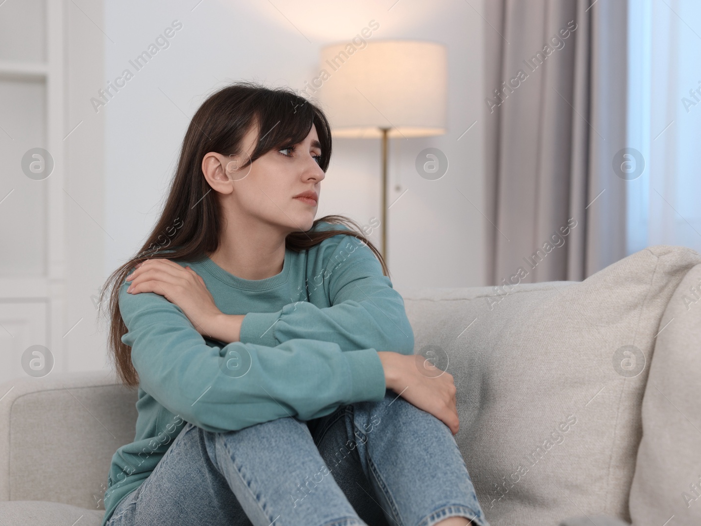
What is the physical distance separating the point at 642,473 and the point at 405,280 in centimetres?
193

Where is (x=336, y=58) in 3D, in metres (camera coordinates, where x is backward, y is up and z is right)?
(-2.26, 0.67, -0.05)

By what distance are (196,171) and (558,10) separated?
160 cm

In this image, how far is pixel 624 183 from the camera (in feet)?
6.94

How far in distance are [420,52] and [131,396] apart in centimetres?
145

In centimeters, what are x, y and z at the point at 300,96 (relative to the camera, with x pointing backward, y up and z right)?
(-124, 30, -9)

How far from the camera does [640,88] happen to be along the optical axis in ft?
6.91

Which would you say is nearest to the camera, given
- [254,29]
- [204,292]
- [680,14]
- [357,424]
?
[357,424]

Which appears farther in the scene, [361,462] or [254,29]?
[254,29]

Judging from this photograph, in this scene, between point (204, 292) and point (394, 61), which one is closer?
point (204, 292)

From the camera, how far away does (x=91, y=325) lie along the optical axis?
208cm

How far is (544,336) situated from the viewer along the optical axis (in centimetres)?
95

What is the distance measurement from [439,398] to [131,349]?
19.3 inches

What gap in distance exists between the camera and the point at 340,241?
1.27m

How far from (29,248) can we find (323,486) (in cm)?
182

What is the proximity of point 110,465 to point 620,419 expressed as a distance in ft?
2.78

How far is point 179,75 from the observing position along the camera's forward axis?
230cm

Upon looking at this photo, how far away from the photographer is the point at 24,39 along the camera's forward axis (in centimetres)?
222

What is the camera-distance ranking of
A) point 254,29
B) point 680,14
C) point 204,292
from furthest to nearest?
point 254,29
point 680,14
point 204,292

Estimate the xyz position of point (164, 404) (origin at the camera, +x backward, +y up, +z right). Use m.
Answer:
(-0.88, -0.18, -0.24)

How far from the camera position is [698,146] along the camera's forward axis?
1.92m

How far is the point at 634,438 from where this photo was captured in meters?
0.88

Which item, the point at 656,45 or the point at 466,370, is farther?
the point at 656,45
